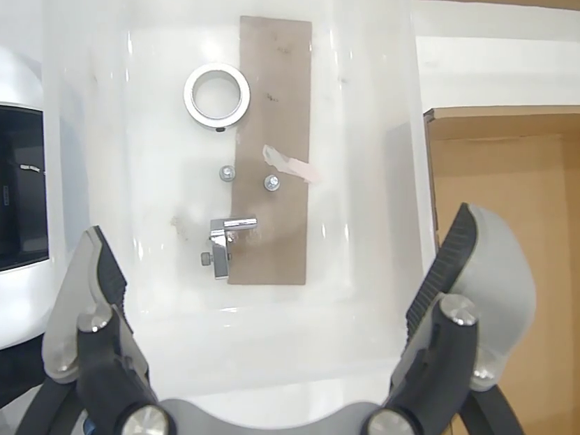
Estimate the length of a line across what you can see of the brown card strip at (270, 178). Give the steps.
Physical span ≈ 21.7 cm
Opposite edges: (266, 284), (278, 19)
Span in the image = √((278 - 266)² + (284 - 19)²) = 265 px
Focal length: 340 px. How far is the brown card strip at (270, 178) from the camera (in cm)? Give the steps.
Distance from the camera = focal length · physical span / span in the image = 340 · 21.7 / 265 = 27.8 cm
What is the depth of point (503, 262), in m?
0.083
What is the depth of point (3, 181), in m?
0.701
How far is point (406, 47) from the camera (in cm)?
19.0
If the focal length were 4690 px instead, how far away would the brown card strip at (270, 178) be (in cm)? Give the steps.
Distance from the camera = focal length · physical span / span in the image = 4690 · 21.7 / 265 = 384.0 cm
